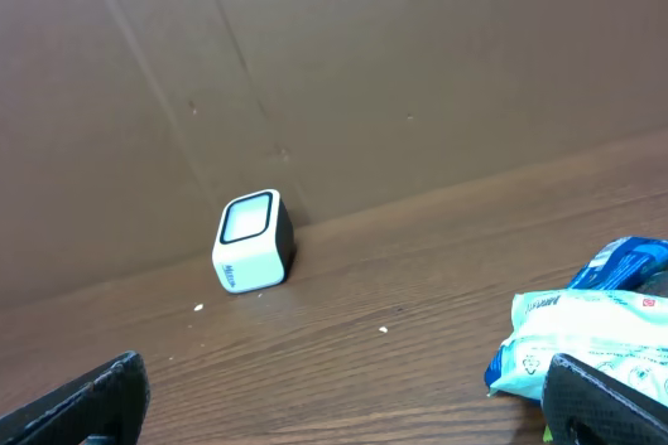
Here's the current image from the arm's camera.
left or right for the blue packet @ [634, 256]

Right.

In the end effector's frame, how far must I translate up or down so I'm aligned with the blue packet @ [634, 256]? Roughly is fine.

8 centimetres down.

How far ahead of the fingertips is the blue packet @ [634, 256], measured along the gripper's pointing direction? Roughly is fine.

19 centimetres.

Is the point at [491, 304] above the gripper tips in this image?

Yes.

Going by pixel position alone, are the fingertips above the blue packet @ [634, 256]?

No.

